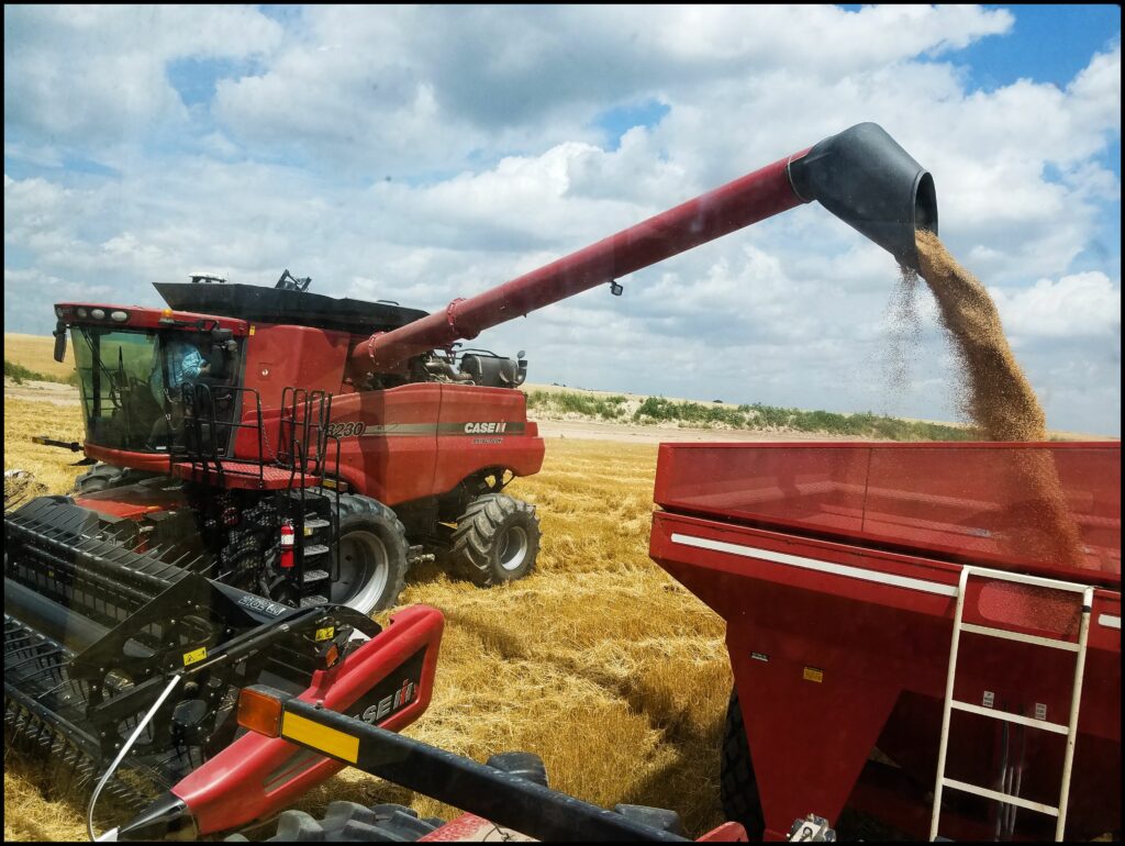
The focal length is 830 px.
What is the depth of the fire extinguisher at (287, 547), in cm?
520.7
